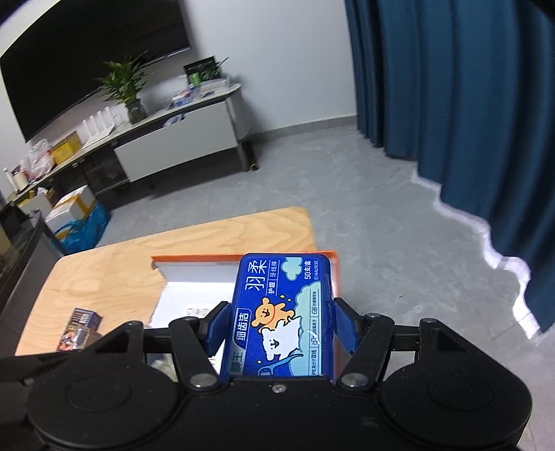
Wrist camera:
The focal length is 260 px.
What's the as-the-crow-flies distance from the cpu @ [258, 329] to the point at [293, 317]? I'd need a view that shows the cpu, and this one doesn't.
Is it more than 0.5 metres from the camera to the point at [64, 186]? Yes.
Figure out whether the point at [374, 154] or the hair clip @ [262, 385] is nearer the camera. There isn't a hair clip in this view.
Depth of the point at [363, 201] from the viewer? 1.038 metres.
